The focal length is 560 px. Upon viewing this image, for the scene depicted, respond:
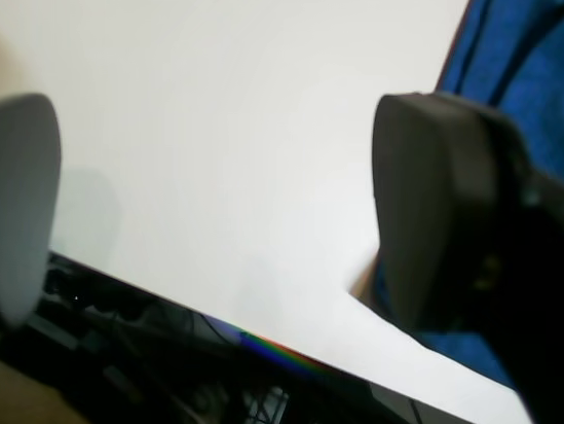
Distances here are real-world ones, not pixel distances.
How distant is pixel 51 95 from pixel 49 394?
2.871 feet

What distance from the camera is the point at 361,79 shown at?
0.218m

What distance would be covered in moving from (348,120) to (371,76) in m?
0.020

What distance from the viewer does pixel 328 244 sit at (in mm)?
216

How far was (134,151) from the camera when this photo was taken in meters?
0.191

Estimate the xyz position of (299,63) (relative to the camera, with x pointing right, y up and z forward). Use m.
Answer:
(0.006, 0.056, 0.209)

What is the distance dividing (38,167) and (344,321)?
0.150m

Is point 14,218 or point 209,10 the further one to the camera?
point 209,10

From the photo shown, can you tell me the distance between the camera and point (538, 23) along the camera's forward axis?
0.794 ft

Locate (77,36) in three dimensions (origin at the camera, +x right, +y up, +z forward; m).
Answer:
(-0.070, 0.060, 0.182)

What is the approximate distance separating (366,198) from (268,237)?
0.042m

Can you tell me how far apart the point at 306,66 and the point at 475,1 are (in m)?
0.080

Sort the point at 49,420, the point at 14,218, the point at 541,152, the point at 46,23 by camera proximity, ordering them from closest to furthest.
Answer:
the point at 14,218
the point at 46,23
the point at 541,152
the point at 49,420

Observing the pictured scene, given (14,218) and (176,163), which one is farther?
(176,163)

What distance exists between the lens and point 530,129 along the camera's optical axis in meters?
0.244

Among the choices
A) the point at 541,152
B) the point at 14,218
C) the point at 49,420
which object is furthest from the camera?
the point at 49,420

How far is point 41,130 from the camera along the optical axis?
0.095 meters

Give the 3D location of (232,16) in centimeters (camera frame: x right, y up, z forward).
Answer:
(-1.8, 7.2, 20.0)

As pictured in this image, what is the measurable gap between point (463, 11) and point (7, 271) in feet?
0.685

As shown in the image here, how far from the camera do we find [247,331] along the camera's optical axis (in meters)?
0.210

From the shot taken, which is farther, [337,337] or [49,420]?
[49,420]

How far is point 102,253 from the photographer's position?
19.0 cm

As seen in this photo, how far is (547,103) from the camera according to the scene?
9.66 inches
